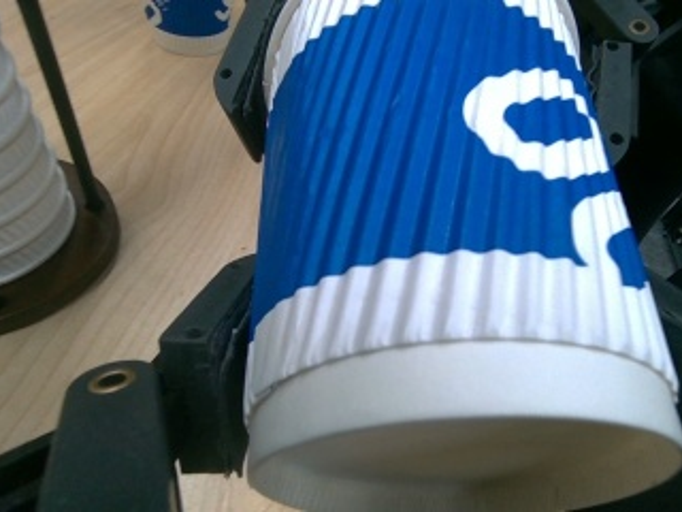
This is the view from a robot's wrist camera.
Depth estimate for the cup at pixel column 429, row 214, please. (in cm) Roughly is fine.
5
Which one's nearer, the spot at pixel column 3, row 214 or the spot at pixel column 627, row 43?
spot at pixel column 627, row 43
Which is closest to the camera between the spot at pixel column 472, row 370 and the spot at pixel column 190, row 235?
spot at pixel column 472, row 370
Work out how far the spot at pixel column 54, row 144 is from the camera's viewpoint. (in cm) Roughly is fine.
28
How far from the camera would you say the spot at pixel column 555, row 43 is? (in cm) Roughly is fine.
7
The spot at pixel column 497, row 69 — depth? (in cm) Roughly is fine.
6
In the actual world, the spot at pixel column 190, row 235 is how far from the cup at pixel column 429, row 214? (in cm) Roughly is fine.
22
How far apart, point to point, are the spot at pixel column 555, row 43 and the spot at pixel column 3, row 214? (in cm) Roughly is fine.
20
